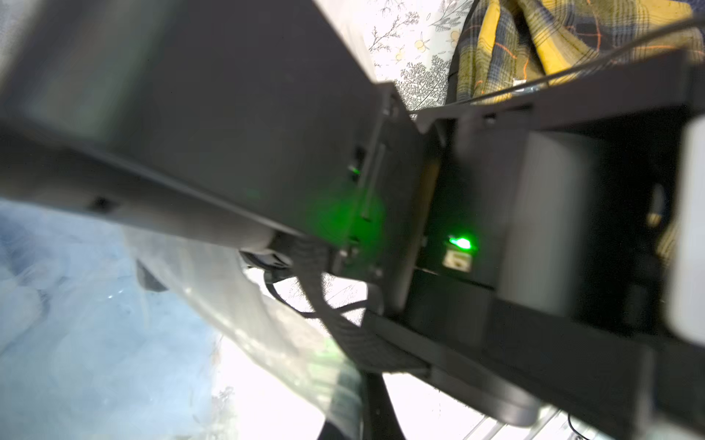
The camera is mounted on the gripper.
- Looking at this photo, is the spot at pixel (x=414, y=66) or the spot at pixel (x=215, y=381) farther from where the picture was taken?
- The spot at pixel (x=414, y=66)
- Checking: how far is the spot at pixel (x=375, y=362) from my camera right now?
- 7 centimeters
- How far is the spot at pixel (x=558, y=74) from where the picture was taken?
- 21 centimeters
